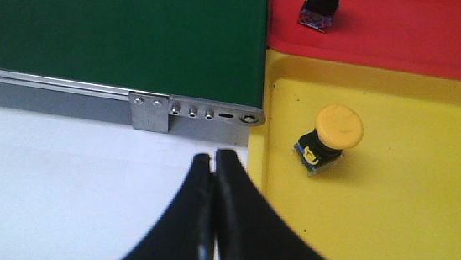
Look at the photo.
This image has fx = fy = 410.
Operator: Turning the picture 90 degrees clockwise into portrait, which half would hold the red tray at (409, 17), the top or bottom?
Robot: bottom
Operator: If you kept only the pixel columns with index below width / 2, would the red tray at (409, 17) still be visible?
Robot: no
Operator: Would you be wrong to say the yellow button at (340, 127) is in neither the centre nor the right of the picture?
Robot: yes
